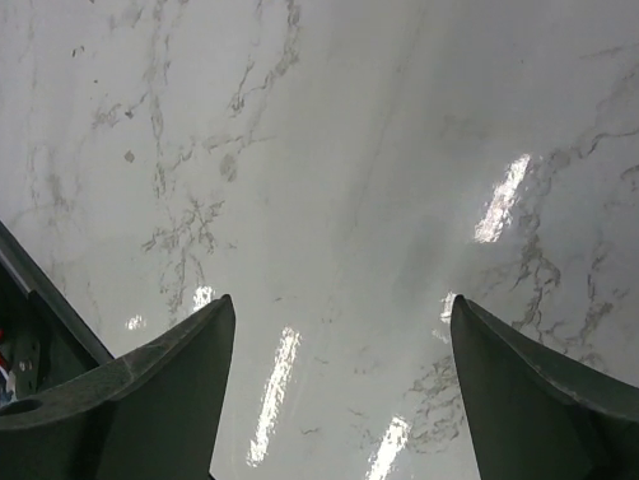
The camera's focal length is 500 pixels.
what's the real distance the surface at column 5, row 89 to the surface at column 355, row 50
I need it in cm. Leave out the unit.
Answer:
36.5
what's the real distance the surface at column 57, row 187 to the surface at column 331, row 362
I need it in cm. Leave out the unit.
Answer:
27.2
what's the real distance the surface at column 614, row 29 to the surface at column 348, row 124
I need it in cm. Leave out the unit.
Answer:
9.3
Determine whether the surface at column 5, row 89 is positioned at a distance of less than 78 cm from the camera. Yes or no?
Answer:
yes
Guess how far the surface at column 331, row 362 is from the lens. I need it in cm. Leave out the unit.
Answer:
21.1
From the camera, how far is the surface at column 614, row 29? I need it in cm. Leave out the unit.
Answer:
12.9
